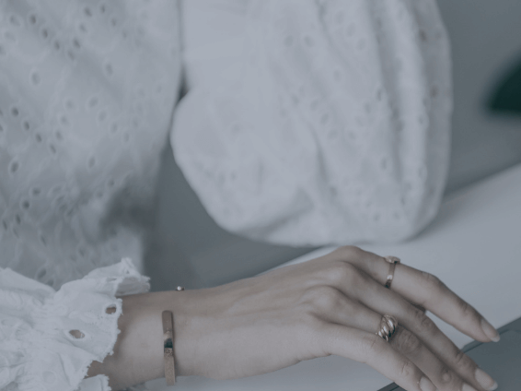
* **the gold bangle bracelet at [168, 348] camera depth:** 32.9 in
